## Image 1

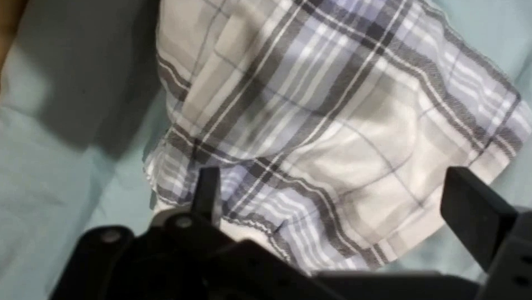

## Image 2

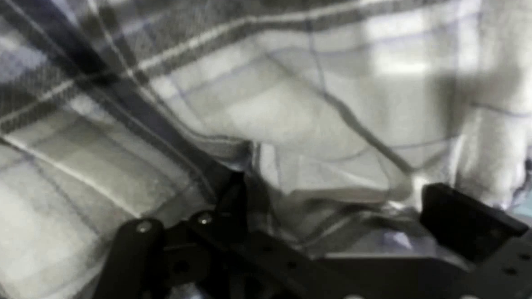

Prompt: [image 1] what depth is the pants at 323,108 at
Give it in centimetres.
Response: 24.6

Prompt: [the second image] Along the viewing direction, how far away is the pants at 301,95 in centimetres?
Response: 12.5

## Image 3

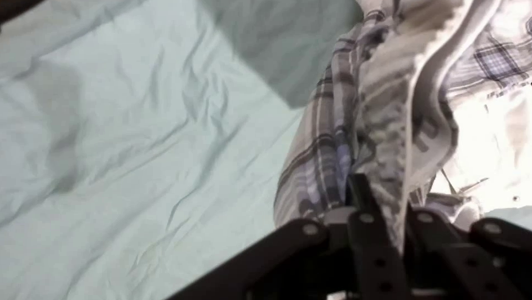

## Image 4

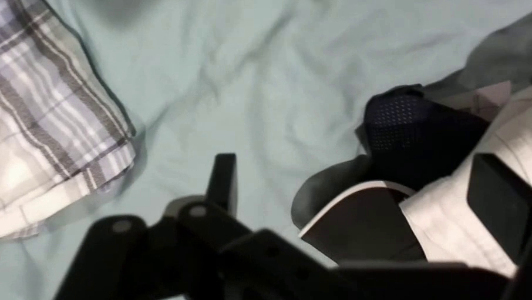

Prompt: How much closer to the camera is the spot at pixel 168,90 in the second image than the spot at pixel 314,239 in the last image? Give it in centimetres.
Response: 28.6

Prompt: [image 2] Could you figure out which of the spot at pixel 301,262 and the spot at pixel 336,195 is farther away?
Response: spot at pixel 336,195

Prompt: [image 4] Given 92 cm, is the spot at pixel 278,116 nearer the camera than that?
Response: Yep

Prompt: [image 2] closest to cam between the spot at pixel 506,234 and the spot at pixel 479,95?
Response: spot at pixel 506,234

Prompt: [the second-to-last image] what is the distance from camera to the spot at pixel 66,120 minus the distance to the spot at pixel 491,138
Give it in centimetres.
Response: 12.6

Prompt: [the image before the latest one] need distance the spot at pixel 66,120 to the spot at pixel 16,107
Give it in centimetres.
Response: 8.3

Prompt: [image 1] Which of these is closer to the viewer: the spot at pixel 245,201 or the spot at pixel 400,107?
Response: spot at pixel 400,107

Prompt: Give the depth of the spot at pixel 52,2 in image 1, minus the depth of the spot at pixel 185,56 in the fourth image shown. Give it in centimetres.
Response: -7.8

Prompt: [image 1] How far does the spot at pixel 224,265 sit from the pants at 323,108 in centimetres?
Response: 16.9

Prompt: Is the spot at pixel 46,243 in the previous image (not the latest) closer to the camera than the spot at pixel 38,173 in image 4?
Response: Nope

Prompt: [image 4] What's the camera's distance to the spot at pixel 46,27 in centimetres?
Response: 32.3

